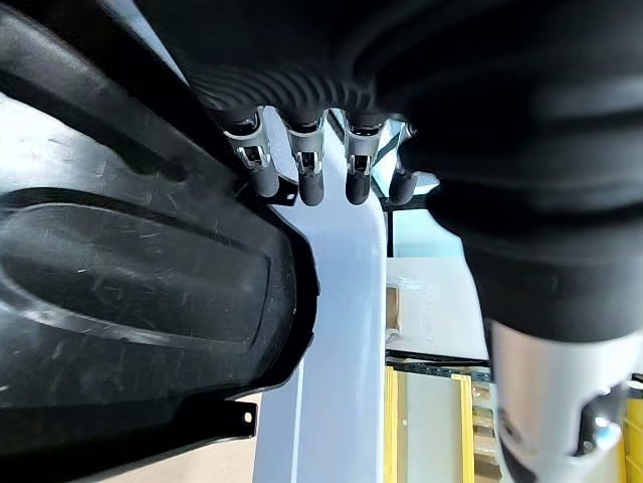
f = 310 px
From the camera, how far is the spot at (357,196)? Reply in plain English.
From the viewpoint of this photo, the spot at (357,196) is 6.5in away.

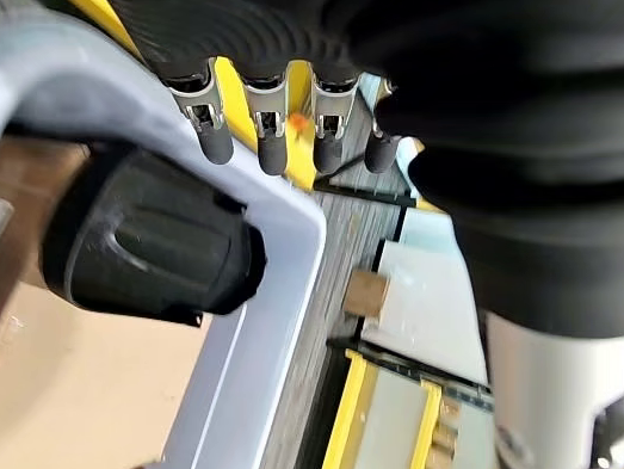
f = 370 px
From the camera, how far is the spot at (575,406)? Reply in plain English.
From the viewpoint of this photo, the spot at (575,406) is 3.1in away.

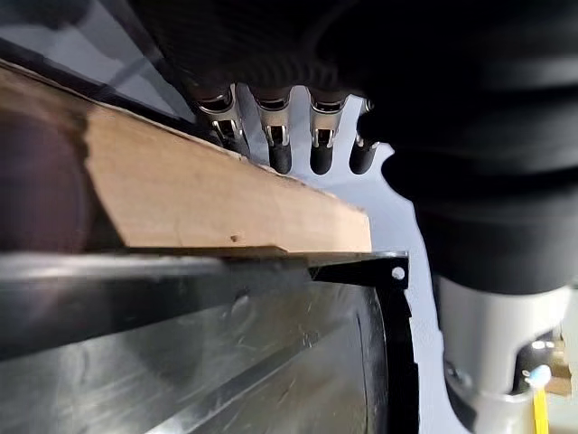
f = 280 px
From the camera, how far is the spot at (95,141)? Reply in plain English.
From the viewpoint of this photo, the spot at (95,141) is 2.7in away.

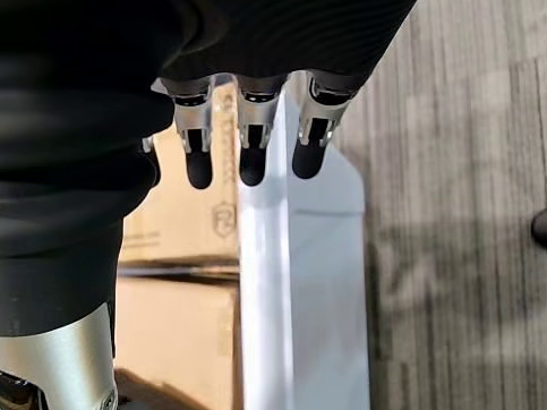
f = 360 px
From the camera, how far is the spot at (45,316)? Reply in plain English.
From the viewpoint of this photo, the spot at (45,316) is 2.4in away.

